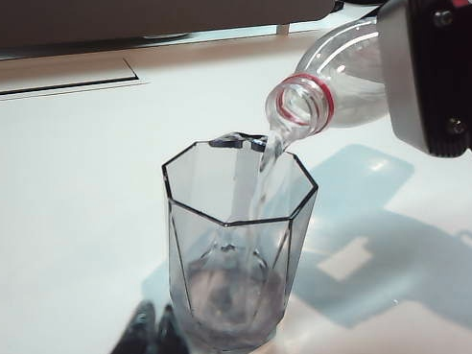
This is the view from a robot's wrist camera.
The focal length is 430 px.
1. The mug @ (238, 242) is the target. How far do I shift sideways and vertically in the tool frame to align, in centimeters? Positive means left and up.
[-2.6, -5.8]
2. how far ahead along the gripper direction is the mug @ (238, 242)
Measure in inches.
3.6
